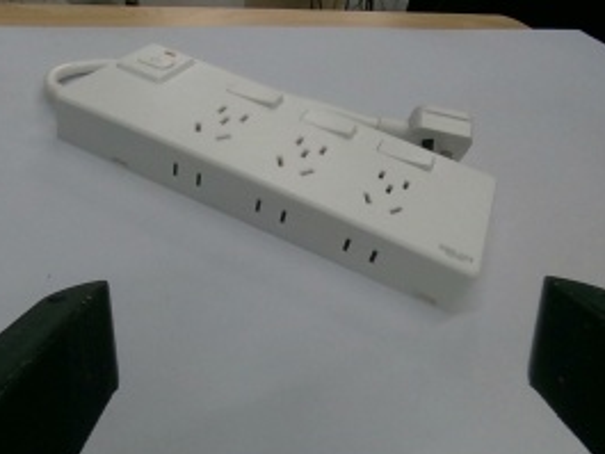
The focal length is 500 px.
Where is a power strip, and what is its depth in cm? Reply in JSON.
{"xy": [343, 179], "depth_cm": 23.2}
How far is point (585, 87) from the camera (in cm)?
45.6
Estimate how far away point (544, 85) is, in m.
0.44
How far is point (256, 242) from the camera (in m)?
0.23
